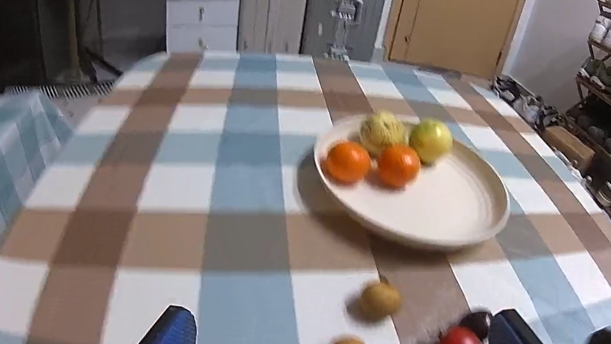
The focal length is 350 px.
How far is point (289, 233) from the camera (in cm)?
31.9
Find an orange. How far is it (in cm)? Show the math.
Position in the image: (399, 164)
Edge pixels: (379, 178), (416, 152)
Size in pixels = √((416 − 379)² + (178 − 152)²) = 45 px
Actual size ≈ 4.9 cm
Distance = focal length × actual size ÷ size in pixels = 350 × 4.9 ÷ 45 = 38.1 cm
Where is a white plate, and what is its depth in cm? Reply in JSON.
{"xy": [457, 203], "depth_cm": 39.8}
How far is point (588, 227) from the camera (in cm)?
41.8
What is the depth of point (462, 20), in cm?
228.9
